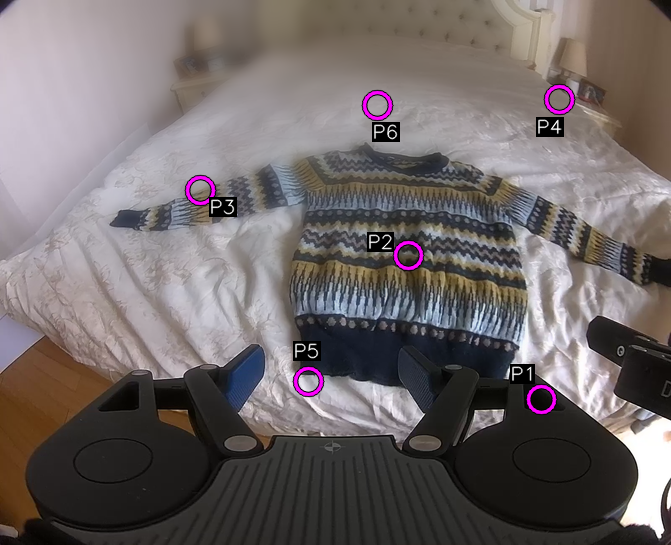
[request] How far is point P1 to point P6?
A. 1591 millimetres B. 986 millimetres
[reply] B
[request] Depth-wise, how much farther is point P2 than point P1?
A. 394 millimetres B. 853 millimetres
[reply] A
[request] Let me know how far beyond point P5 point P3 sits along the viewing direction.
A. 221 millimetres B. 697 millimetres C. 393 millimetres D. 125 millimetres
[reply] A
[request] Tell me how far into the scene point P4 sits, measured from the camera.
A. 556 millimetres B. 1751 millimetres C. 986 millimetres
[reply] C
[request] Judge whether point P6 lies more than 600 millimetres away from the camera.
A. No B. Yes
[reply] B
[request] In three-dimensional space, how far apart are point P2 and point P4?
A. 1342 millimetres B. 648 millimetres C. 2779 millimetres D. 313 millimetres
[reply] A
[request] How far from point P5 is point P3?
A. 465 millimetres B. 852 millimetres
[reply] A
